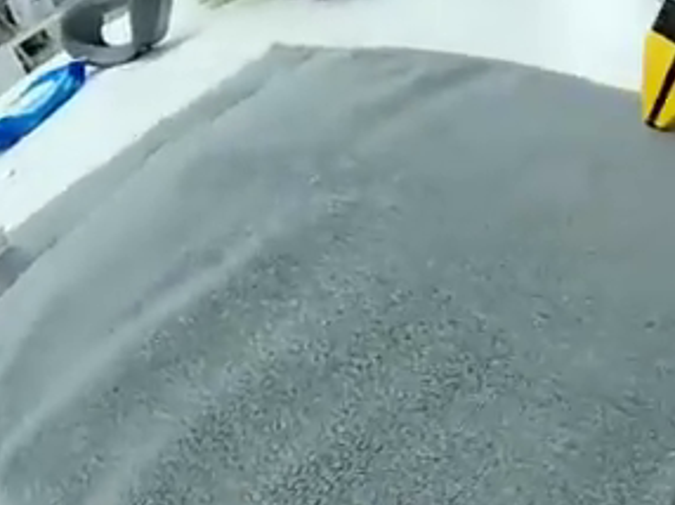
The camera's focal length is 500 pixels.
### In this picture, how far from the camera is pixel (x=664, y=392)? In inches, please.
Estimated at 4.9 in.

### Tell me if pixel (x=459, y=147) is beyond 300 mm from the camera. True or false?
false

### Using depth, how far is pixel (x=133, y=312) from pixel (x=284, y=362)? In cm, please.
I'd say 7.9 cm.

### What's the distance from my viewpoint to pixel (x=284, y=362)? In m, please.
The depth is 0.162 m.

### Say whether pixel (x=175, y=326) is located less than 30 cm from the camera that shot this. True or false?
true

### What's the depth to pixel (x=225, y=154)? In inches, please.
It's about 11.2 in away.

